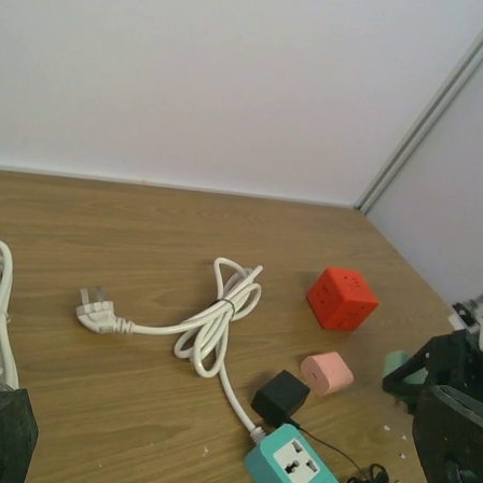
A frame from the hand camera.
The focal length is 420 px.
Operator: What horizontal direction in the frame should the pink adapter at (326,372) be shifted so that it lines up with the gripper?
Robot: Left
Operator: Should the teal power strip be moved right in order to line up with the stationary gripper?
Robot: Nope
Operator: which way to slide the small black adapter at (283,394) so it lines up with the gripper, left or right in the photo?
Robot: Left
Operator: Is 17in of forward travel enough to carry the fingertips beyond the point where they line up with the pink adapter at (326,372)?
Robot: Yep
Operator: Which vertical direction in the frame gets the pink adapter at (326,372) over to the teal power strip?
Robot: Down
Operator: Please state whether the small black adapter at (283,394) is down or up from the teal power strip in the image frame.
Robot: Up
